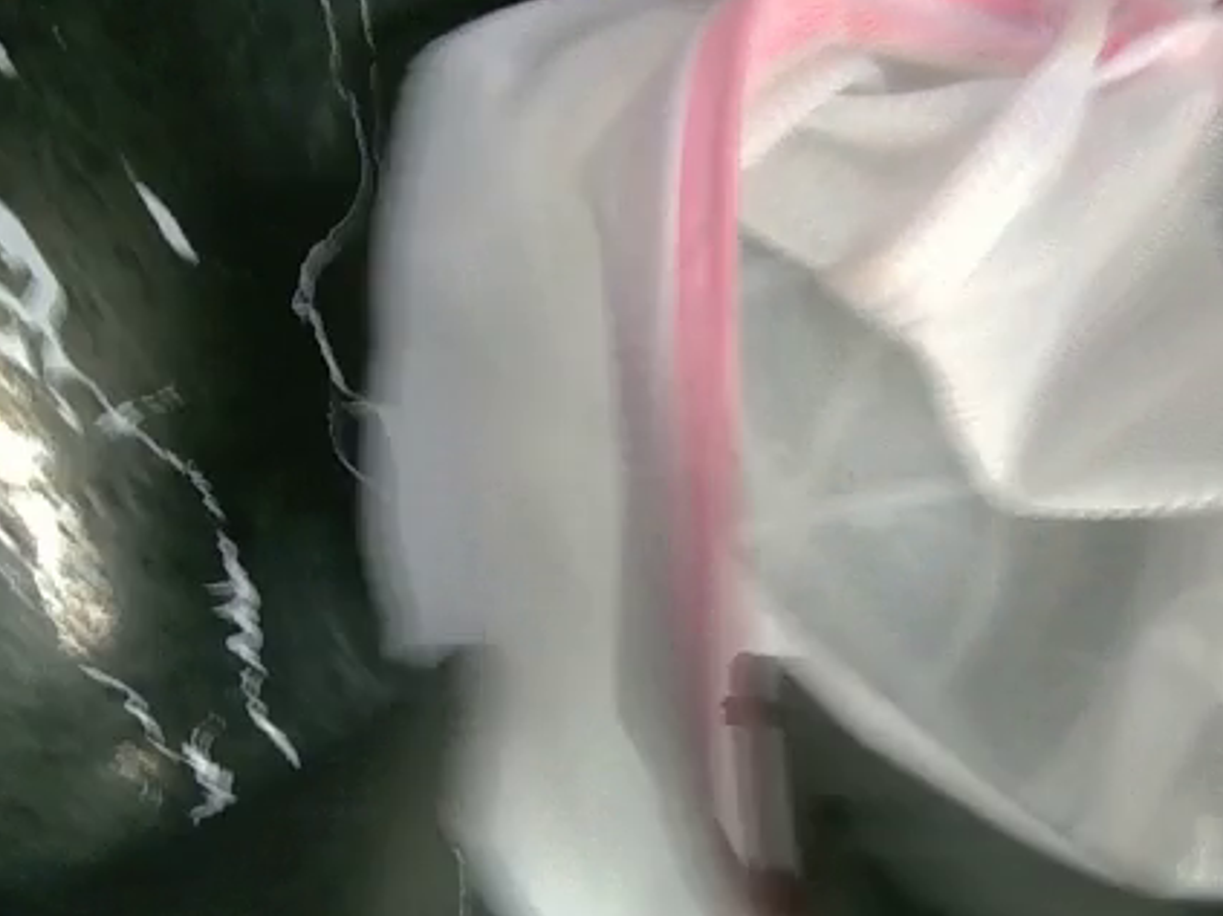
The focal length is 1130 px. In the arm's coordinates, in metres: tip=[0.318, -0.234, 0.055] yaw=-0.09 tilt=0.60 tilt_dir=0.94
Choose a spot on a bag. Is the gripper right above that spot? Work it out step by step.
Bag: pixel (926, 313)
Where the gripper would land: (583, 635)
Error right in the picture: about 0.056 m
Error up in the picture: about 0.042 m
Picture right, in the arm's axes = (cos(yaw), sin(yaw)) = (cos(-0.09), sin(-0.09)) = (0.996, -0.090)
Picture up, in the arm's axes = (-sin(yaw), cos(yaw)) = (0.090, 0.996)
Move = error right * picture right + error up * picture up = 0.056 * (0.996, -0.090) + 0.042 * (0.090, 0.996) = (0.060, 0.037) m
Target = tip + move = (0.318, -0.234) + (0.060, 0.037) = (0.378, -0.197) m
Length of the move = sqrt(0.060^2 + 0.037^2) = 0.070 m
Lined up (within 0.02 m)? 0.070 >= 0.02, so no
